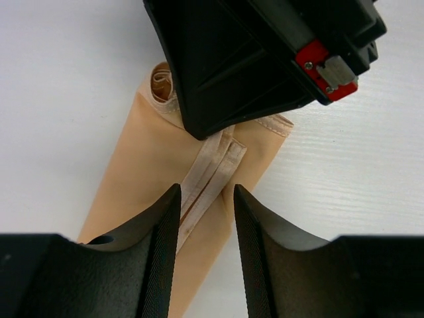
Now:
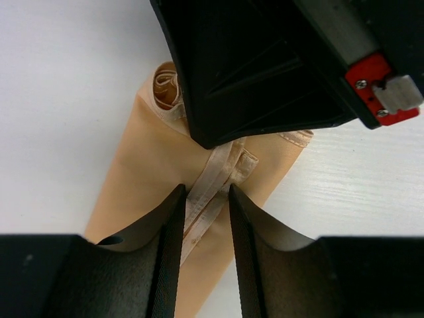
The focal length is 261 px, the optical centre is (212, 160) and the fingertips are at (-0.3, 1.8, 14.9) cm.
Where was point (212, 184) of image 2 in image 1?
[203, 174]
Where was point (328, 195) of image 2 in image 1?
[313, 183]
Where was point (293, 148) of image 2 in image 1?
[276, 137]
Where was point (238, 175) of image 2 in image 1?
[228, 163]
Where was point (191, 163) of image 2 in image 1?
[185, 155]
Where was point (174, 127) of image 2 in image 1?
[170, 120]
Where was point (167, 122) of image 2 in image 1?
[164, 114]
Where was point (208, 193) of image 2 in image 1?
[200, 183]
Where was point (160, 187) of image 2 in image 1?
[157, 179]
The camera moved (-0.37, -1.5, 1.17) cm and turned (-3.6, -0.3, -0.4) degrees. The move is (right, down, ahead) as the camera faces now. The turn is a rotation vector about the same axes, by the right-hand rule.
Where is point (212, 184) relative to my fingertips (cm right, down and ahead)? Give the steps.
Same point in image 1: (203, 174)
Lens distortion: small
Without the rotation = (203, 174) rotated by (3.6, 0.3, 0.4) degrees = (204, 158)
Disparity in y = 158 - 184 = -26 px
Pixels from centre = 158 - 160 = -2 px
Depth = (focal length × move down - pixels from centre × move ahead) / disparity = (261 × (-1.5) - (-2) × 1.17) / (-26) = (-391.5 - (-2.34)) / (-26) = -389.16 / (-26) = 15.0 cm
Right of the camera = (x - centre x) × depth / focal length = (212 - 212) × 15.0 / 261 = 0.0 cm
Down from the camera = (y - centre y) × depth / focal length = (184 - 160) × 15.0 / 261 = 1.4 cm
Offset = (right, down, depth) - fingertips = (0.0, 1.4, 15.0) - (-0.3, 1.8, 14.9) = (0.3, -0.4, 0.1) cm
Between the fingers? yes
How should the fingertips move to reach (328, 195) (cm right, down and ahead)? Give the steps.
Same point in image 1: (313, 183)
Lens distortion: small
Without the rotation = (313, 183) rotated by (3.6, 0.3, 0.4) degrees = (314, 167)
Disparity in y = 167 - 195 = -28 px
Pixels from centre = 167 - 160 = 7 px
Depth = (focal length × move down - pixels from centre × move ahead) / disparity = (261 × (-1.5) - 7 × 1.17) / (-28) = (-391.5 - 8.19) / (-28) = -399.69 / (-28) = 14.3 cm
Right of the camera = (x - centre x) × depth / focal length = (328 - 212) × 14.3 / 261 = 6.4 cm
Down from the camera = (y - centre y) × depth / focal length = (195 - 160) × 14.3 / 261 = 1.9 cm
Offset = (right, down, depth) - fingertips = (6.4, 1.9, 14.3) - (-0.3, 1.8, 14.9) = (6.7, 0.1, -0.6) cm
Between the fingers? no
